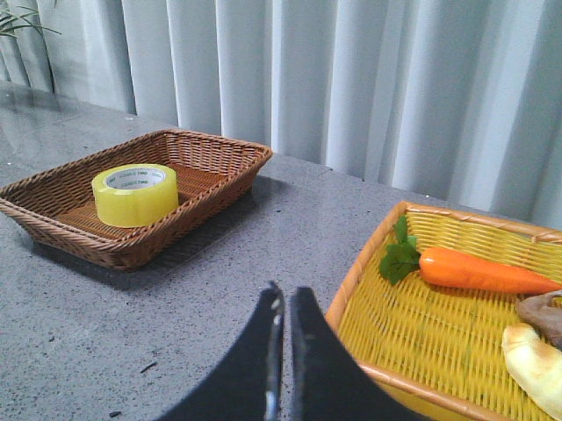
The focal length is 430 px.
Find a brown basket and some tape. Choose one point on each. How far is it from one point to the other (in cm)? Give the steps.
Brown basket: at (51, 203), depth ≈ 59.7 cm
Tape: at (135, 195), depth ≈ 55.0 cm
Difference across the image ≈ 13.1 cm
Depth difference = 59.7 - 55.0 = 4.7 cm
Total distance = √(difference across the image² + depth difference²) = √(13.1² + 4.7²) = 13.9 cm
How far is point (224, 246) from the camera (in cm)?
55.8
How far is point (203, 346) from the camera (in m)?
0.41
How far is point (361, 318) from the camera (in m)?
0.39
